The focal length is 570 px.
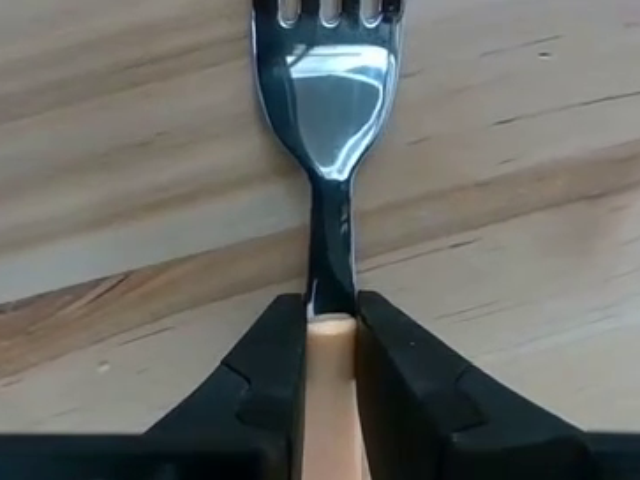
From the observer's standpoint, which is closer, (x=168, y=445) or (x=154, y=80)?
(x=168, y=445)

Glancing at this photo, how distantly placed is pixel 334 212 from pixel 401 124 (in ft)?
0.054

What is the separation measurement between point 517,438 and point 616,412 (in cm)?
6.9

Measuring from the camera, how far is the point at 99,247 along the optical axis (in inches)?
3.29

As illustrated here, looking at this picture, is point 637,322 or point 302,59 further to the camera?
point 637,322

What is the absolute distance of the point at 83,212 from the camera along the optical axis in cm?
8.1

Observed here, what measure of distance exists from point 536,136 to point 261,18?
0.045 m

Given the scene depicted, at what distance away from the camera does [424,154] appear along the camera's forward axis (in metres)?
0.086

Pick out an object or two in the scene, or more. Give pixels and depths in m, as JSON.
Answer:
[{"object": "fork", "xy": [327, 75], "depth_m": 0.080}]

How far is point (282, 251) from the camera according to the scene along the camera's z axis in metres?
0.092

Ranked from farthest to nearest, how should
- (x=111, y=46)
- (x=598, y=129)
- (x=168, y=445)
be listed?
(x=598, y=129) → (x=111, y=46) → (x=168, y=445)

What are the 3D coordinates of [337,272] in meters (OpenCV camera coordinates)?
(0.003, 0.005, 0.092)

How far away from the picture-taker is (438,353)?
3.15 inches

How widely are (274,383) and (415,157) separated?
0.040 meters

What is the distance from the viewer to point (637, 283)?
0.103 meters

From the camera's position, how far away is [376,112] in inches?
3.25

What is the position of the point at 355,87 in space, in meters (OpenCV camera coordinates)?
(0.005, -0.022, 0.081)

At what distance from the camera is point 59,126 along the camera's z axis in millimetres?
76
